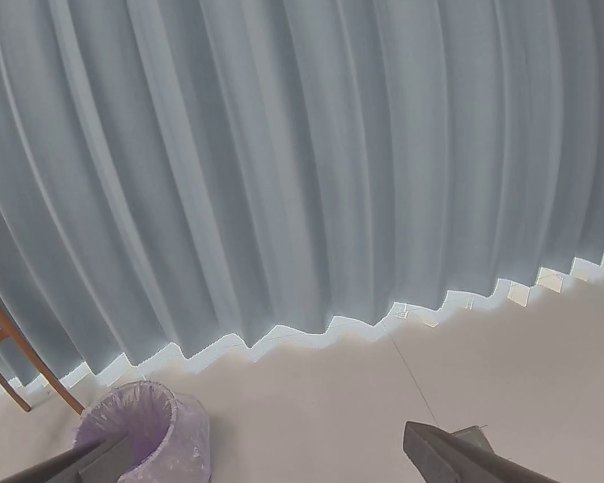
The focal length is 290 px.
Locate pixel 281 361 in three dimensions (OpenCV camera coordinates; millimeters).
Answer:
(-60, 359, 830)

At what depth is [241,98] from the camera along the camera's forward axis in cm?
66.5

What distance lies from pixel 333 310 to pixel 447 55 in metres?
0.77

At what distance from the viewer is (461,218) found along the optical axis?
79.9cm

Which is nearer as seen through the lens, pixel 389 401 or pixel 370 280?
pixel 389 401

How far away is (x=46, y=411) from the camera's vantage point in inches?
27.12

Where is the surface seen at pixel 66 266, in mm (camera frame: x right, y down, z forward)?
(-734, 53, 751)

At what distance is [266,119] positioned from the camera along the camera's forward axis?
2.172 feet

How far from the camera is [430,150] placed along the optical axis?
72.6 cm

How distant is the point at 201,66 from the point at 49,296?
78.7 cm

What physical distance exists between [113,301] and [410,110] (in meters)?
0.97

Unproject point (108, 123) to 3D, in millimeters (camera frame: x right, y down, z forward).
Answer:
(-446, -295, 598)

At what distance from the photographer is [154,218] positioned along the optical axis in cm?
72.0

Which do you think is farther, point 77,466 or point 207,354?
point 207,354

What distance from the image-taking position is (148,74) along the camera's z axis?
61.8cm

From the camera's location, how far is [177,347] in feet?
3.05

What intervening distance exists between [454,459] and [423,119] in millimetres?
776

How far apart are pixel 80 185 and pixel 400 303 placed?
1.02 metres

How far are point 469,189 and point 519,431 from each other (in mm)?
617

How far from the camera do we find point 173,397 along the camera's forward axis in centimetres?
46.9

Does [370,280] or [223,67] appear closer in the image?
[223,67]
